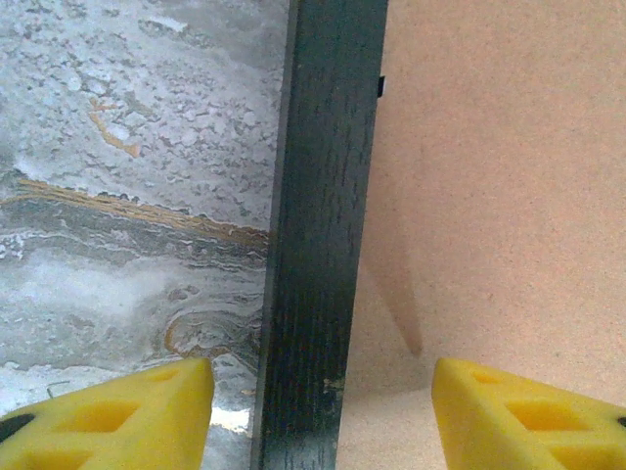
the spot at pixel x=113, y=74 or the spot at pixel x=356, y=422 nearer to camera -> The spot at pixel x=113, y=74.
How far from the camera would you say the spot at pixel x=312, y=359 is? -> 84 millimeters.
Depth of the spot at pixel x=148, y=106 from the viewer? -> 95 millimeters.
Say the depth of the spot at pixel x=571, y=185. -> 114 millimeters.
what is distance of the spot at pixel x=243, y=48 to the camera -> 97 millimeters.
